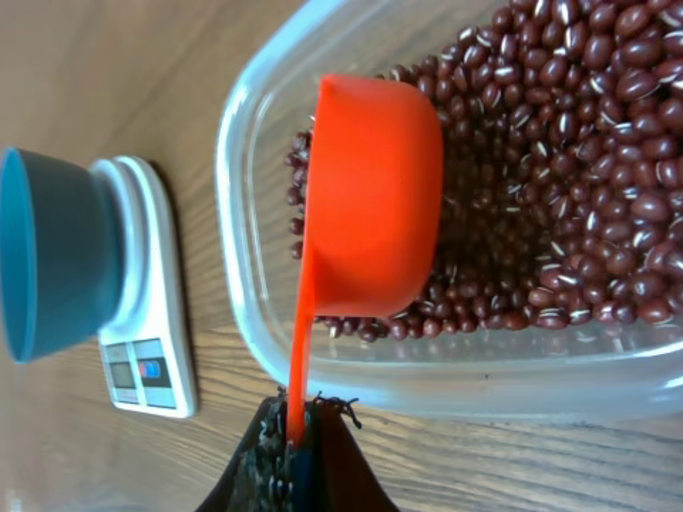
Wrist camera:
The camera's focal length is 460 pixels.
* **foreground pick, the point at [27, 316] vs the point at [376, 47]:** The point at [376, 47].
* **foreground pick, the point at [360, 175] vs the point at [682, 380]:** The point at [682, 380].
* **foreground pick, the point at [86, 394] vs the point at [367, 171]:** The point at [367, 171].
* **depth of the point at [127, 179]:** 35 cm.
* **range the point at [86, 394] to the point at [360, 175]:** 58 cm.
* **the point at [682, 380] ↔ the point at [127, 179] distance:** 36 cm.
